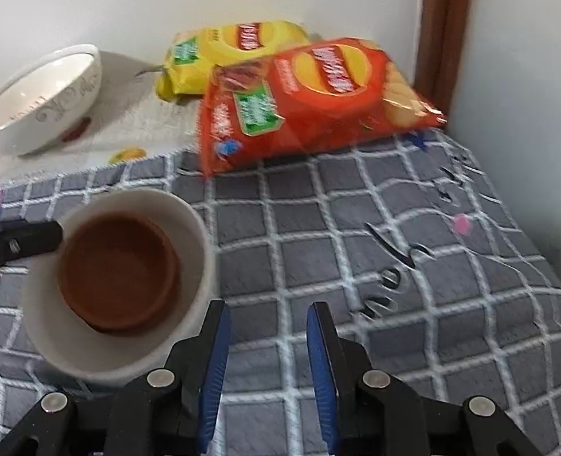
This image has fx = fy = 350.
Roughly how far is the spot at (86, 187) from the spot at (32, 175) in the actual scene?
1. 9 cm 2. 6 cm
1.
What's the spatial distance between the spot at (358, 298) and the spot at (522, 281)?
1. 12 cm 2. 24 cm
1.
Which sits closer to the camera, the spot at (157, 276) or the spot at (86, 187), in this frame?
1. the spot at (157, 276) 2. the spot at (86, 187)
1.
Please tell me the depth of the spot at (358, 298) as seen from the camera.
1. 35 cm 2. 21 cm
2.
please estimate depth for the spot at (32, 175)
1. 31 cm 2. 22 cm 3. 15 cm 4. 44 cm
1.
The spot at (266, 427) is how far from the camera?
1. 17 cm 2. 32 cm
1.
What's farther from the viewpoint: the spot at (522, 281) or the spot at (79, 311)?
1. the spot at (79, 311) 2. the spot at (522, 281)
2.
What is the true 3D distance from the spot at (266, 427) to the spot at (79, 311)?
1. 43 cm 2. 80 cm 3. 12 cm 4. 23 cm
3.
